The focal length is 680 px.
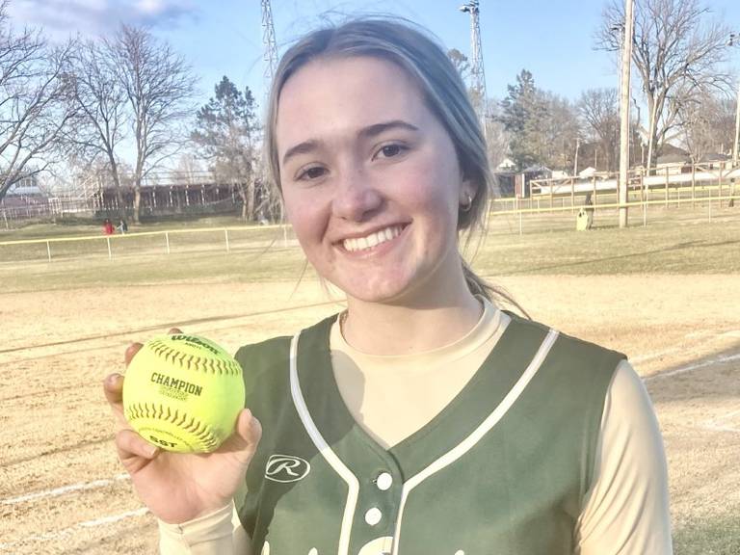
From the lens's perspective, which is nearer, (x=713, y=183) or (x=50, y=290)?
(x=50, y=290)

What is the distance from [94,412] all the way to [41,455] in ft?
3.25

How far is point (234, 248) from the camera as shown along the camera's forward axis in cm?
2644

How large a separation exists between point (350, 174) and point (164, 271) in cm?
1828

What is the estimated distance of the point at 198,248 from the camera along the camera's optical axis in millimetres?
27656

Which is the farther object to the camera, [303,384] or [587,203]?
[587,203]

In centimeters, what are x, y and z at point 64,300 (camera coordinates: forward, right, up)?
(1373, -614, -45)

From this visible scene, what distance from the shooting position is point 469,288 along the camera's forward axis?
5.64 feet

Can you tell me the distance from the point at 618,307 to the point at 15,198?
48487 mm

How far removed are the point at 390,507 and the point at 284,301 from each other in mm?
10562

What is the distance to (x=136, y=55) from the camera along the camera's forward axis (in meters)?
42.2

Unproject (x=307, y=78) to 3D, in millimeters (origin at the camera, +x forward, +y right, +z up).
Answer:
(1409, -128, 409)

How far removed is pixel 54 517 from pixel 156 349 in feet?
8.91

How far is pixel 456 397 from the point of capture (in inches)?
52.7

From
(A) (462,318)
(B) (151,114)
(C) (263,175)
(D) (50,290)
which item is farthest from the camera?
(B) (151,114)

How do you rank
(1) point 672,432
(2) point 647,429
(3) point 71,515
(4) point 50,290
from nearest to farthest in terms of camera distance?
1. (2) point 647,429
2. (3) point 71,515
3. (1) point 672,432
4. (4) point 50,290

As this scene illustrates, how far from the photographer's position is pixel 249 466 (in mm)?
1448

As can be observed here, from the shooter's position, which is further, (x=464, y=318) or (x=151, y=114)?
(x=151, y=114)

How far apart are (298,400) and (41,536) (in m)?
2.85

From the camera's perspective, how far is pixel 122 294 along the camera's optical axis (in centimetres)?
1401

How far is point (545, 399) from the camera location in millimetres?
1271

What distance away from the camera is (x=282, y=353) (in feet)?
5.20

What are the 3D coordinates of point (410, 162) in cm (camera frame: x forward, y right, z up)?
(133, 8, 22)
